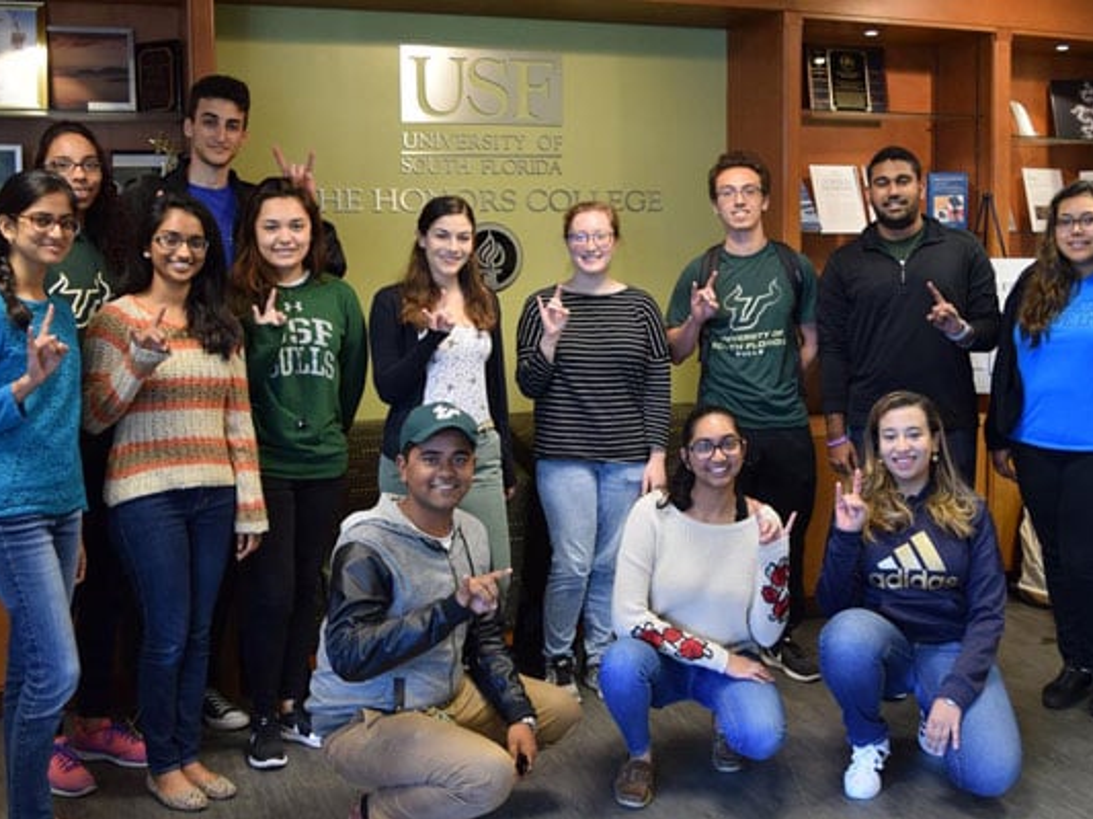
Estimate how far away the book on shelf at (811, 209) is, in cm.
500.0
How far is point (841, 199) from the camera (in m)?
5.043
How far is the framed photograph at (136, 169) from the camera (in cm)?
409.8
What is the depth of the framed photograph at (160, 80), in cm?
404.7
